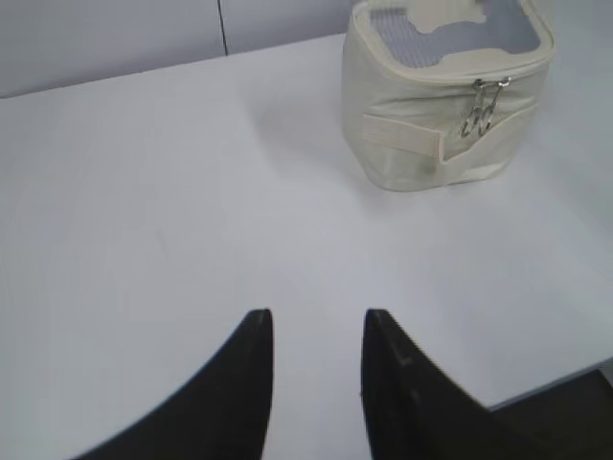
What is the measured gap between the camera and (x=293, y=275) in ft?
1.389

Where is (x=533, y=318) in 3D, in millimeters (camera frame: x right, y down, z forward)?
(187, 86, 392)

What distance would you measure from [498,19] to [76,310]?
45.9cm

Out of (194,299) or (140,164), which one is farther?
(140,164)

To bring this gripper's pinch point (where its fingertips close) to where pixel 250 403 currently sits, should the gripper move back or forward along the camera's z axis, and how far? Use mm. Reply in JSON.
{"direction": "back", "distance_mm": 34}

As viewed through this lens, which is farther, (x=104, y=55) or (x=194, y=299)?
(x=104, y=55)

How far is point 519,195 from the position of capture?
48.3 centimetres

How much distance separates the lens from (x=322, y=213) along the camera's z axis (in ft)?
1.548

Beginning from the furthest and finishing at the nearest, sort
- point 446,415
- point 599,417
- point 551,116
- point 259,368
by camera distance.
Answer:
point 551,116 > point 599,417 > point 259,368 > point 446,415

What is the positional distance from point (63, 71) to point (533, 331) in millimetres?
676

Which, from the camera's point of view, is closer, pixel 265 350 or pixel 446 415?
pixel 446 415

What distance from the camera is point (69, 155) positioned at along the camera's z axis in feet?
1.761

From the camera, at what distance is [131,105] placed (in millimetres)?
597

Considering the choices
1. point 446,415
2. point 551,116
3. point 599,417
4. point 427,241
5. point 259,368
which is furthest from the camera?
point 551,116

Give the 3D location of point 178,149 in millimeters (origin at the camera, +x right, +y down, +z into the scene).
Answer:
(-147, -74, 541)

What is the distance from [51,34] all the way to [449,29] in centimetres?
52.4

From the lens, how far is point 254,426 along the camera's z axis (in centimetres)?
9.1

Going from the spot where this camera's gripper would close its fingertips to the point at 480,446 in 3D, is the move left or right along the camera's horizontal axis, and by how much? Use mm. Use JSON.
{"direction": "right", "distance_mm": 21}

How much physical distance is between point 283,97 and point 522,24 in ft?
0.947

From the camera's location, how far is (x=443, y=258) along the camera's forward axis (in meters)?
0.432

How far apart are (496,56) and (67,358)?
425mm

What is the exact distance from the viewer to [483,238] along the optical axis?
17.64 inches

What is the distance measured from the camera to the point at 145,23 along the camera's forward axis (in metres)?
0.680

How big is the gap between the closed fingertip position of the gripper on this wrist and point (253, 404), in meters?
0.033

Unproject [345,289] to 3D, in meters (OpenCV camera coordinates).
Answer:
(0.034, 0.066, 0.412)

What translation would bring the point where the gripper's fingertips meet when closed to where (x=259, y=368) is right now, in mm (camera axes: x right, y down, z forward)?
(-12, -5, -26)

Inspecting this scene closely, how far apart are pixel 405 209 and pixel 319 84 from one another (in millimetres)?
240
